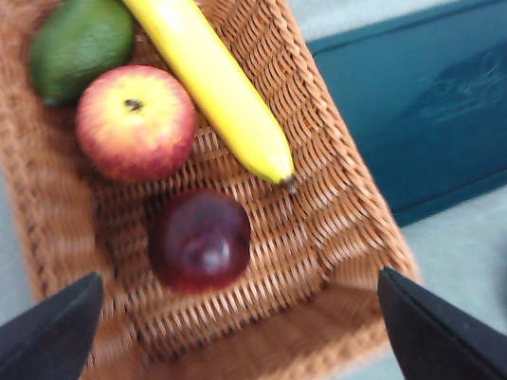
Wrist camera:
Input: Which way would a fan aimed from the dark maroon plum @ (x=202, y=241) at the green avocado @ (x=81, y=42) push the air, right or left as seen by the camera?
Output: left
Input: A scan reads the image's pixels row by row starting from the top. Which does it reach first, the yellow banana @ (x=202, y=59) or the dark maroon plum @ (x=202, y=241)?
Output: the yellow banana
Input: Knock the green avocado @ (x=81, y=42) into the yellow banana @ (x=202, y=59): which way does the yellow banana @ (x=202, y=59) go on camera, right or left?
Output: right
